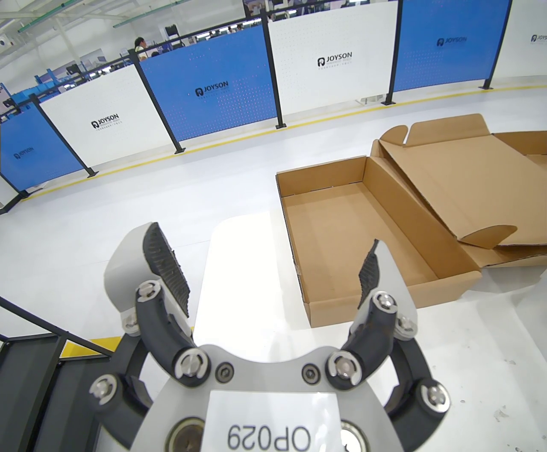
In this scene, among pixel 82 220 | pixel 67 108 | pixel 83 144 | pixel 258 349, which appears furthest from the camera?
pixel 83 144

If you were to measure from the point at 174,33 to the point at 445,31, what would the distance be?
133.05 inches

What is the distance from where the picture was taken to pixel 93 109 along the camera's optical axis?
230.9 centimetres

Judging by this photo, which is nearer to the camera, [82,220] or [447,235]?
[447,235]

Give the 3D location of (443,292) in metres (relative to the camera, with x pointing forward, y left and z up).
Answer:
(0.241, -0.220, -0.077)

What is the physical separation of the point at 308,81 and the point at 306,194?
2.664 metres

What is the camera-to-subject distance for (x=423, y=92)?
8.652ft

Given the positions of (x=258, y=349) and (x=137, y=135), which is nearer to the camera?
(x=258, y=349)

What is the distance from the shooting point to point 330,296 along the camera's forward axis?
0.308 m

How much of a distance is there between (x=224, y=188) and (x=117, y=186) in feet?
4.635

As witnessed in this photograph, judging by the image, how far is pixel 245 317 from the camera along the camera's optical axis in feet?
1.021

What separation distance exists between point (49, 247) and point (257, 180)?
1.992 meters

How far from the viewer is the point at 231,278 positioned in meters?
0.366

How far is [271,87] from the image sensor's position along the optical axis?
8.423 ft

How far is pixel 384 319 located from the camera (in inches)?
3.12

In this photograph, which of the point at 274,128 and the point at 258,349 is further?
the point at 274,128

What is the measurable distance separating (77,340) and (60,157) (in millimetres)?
2896

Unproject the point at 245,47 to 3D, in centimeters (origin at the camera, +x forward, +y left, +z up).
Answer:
(225.3, 22.0, 208.2)

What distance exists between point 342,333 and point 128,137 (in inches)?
129.27

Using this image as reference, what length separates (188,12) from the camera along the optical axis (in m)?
2.494

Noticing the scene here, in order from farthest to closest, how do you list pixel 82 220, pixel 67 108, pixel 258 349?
pixel 67 108 → pixel 82 220 → pixel 258 349

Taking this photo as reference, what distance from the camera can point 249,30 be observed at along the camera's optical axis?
7.073 feet

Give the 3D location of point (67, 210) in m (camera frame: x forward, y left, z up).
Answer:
(2.162, 2.194, 0.216)
